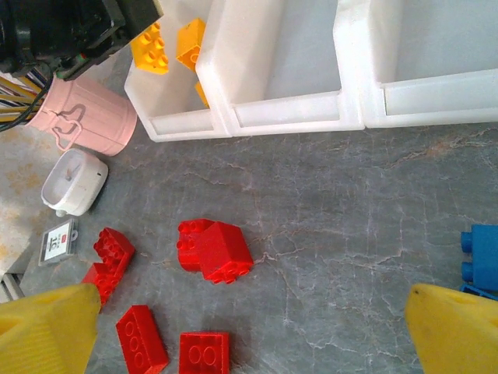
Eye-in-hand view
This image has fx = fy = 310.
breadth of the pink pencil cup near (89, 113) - 11.6 centimetres.
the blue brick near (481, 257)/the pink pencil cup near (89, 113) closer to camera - The blue brick.
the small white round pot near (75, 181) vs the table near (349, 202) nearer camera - The table.
